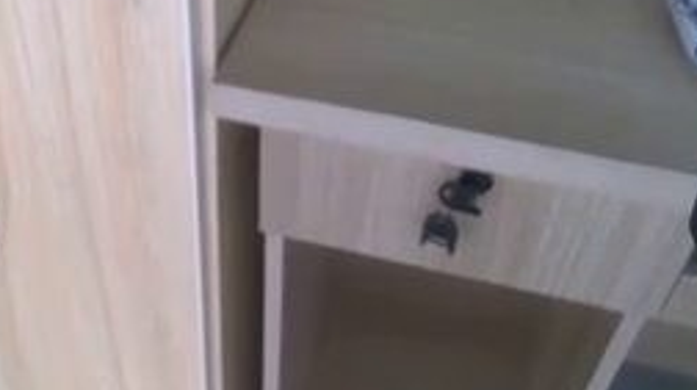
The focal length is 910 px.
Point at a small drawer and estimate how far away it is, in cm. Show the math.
Position in the image: (587, 247)
Opposite edges: (264, 175), (682, 268)
Size in the image = √((682 − 264)² + (268 − 175)²) = 428 px
Real size ≈ 28.6 cm
Distance = focal length × real size ÷ size in the image = 910 × 28.6 ÷ 428 = 60.8 cm
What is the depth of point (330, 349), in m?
1.100
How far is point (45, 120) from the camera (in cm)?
64.0
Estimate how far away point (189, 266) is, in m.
0.710
